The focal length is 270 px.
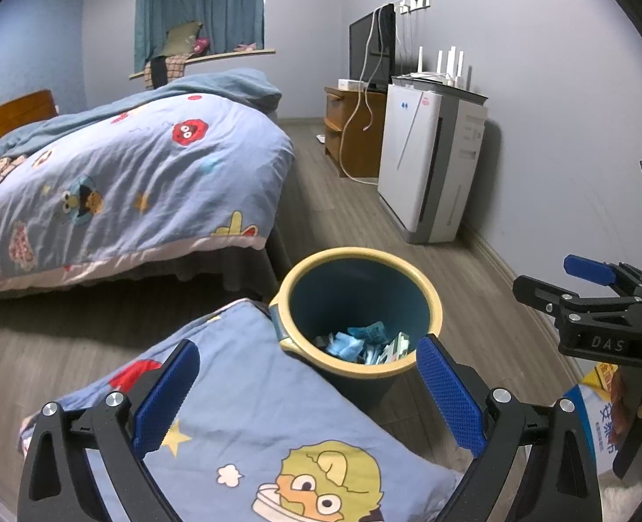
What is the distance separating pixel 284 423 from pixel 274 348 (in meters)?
0.110

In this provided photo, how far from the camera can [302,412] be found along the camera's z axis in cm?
29.6

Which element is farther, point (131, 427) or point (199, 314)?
point (199, 314)

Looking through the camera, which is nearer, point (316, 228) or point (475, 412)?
point (475, 412)

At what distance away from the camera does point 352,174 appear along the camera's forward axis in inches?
57.91

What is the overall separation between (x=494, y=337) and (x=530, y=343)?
0.148 meters

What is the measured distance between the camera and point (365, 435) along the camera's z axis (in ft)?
0.892

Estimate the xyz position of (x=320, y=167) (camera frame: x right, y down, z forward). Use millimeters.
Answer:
(-2, -572, 1596)

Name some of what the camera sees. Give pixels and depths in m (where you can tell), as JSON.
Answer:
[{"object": "blue cartoon pillow", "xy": [264, 435], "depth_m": 0.269}, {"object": "wooden TV cabinet", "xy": [353, 136], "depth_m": 1.317}, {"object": "white air purifier", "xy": [432, 162], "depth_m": 0.798}, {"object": "printed duvet", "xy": [111, 185], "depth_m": 0.442}, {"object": "carton", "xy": [594, 419]}]

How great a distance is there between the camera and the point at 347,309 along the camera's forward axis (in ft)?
1.885

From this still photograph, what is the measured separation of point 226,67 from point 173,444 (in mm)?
3109

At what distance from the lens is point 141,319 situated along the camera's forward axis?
0.654 metres

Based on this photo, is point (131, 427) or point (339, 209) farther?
point (339, 209)

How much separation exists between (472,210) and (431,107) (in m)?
0.470

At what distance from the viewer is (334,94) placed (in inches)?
51.60

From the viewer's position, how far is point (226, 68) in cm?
220.2

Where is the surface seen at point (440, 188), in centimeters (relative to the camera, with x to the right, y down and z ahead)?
(41.9, -25.3, 86.2)

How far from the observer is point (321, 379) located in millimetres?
334
